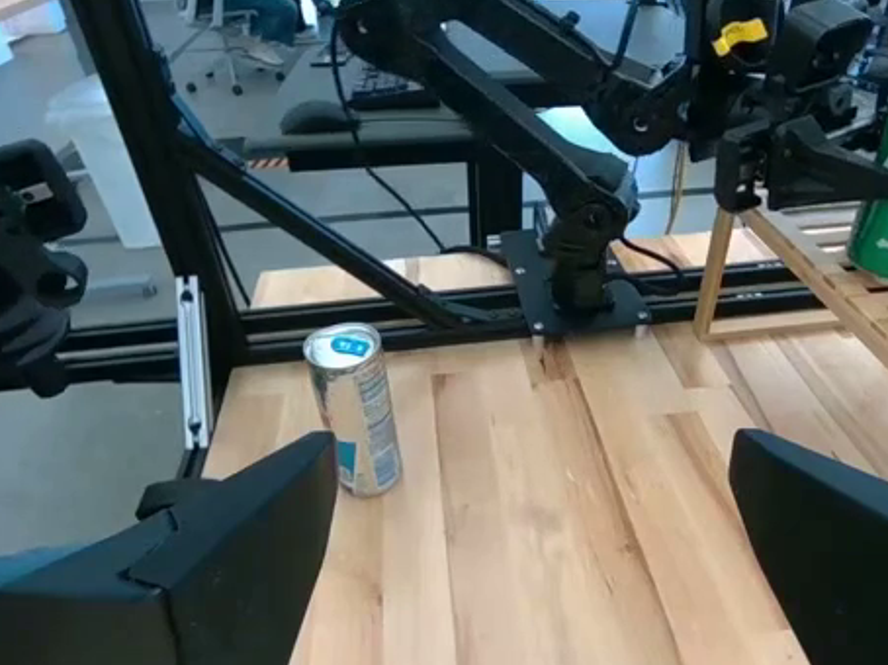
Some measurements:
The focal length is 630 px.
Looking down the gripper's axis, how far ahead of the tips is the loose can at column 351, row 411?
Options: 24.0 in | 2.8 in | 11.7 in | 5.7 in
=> 11.7 in
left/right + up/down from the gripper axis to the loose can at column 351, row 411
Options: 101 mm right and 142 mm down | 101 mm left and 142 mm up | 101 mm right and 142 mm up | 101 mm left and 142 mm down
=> 101 mm left and 142 mm down
